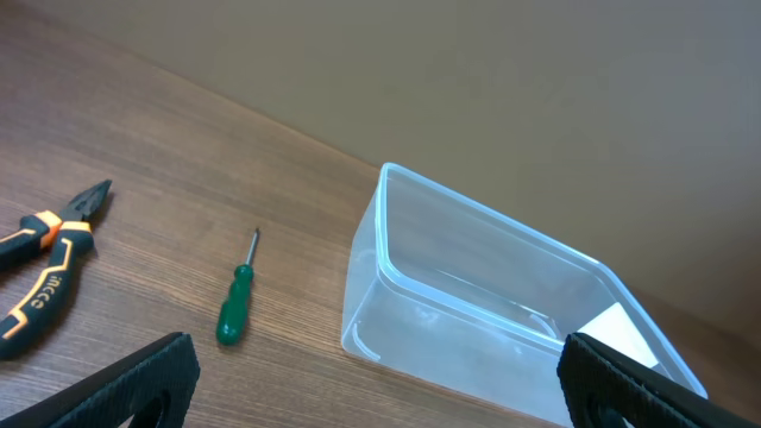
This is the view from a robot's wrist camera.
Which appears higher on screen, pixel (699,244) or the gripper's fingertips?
Pixel (699,244).
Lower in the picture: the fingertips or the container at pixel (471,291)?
The fingertips.
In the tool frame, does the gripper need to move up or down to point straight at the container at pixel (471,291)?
Down.
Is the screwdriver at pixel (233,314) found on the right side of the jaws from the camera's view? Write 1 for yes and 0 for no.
0
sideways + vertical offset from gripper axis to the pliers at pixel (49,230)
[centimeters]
Left 22.1cm, then down 4.8cm.
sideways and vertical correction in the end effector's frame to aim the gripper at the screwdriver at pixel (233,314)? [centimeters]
Left 10.4cm, then down 10.9cm.
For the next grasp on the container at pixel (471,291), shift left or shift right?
Right.
